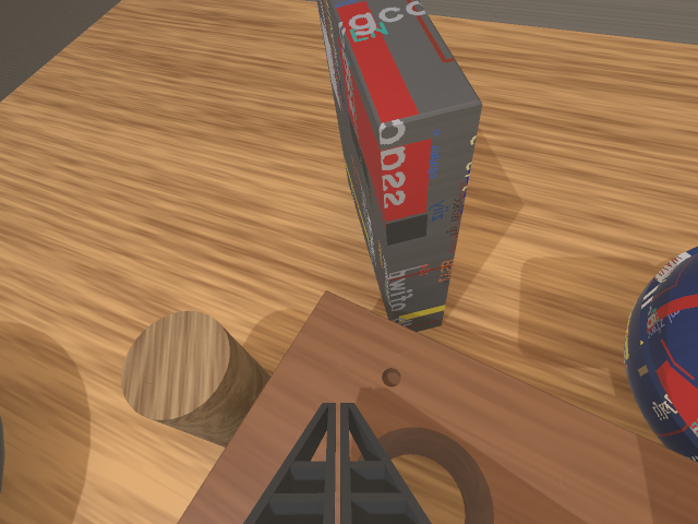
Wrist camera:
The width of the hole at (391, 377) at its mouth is 0.6 cm.
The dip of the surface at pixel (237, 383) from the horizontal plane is 90 degrees.
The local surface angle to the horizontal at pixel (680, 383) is 0 degrees.
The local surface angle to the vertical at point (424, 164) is 0 degrees.
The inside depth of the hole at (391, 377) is 0.5 cm.
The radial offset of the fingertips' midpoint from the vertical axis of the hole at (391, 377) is 2.0 cm.
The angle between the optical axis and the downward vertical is 32 degrees.
